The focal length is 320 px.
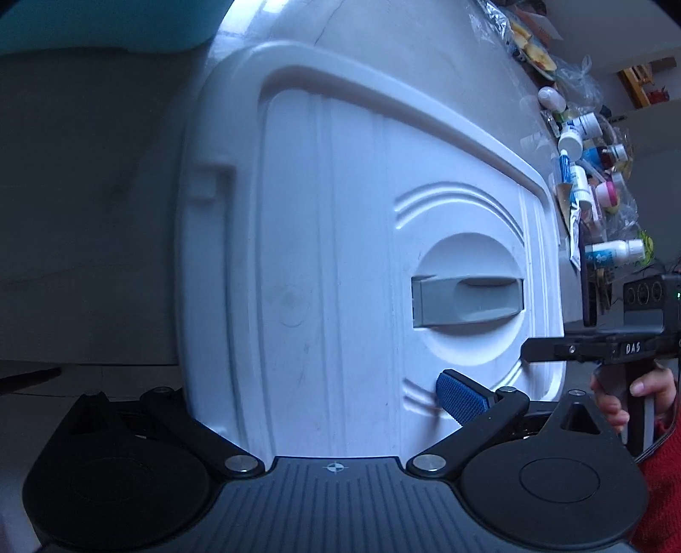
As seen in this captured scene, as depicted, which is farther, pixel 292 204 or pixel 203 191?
pixel 292 204

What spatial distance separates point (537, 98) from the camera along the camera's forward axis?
373 millimetres

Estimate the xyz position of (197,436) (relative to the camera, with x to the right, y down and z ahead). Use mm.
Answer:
(-38, 38, 74)

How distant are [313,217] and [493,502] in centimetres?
11.3

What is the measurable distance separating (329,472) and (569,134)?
1.829ft

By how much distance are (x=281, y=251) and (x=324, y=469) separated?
8.0 cm

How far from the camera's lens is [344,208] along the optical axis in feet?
0.431

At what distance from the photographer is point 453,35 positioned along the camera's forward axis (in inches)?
8.49

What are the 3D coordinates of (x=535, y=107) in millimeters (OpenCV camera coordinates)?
(283, -274, 339)

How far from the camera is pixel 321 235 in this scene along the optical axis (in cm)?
12.6

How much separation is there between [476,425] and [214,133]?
0.125 m

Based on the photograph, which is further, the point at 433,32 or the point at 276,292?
the point at 433,32

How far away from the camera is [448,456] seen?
6.8 centimetres

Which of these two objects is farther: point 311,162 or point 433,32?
point 433,32

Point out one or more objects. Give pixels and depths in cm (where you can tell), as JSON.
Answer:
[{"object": "white ribbed plastic lid", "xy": [341, 264], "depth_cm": 13.1}, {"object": "red sleeve", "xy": [664, 468]}]

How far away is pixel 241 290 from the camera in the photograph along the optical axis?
0.107 metres

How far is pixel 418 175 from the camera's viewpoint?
15.0cm

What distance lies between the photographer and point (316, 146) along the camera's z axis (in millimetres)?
125
